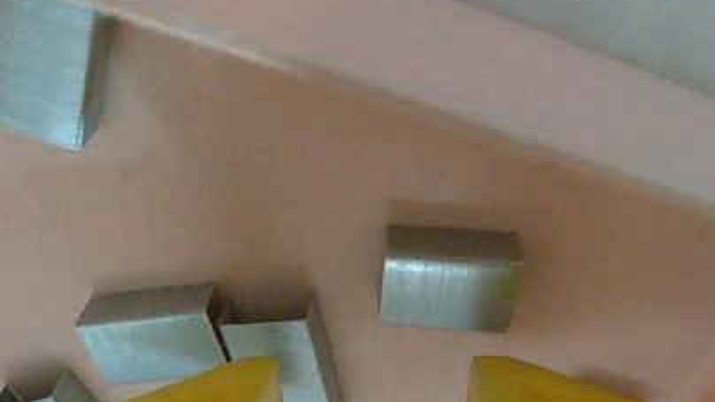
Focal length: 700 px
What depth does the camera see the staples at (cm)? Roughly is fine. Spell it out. nine centimetres
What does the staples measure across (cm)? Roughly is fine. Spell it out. two centimetres
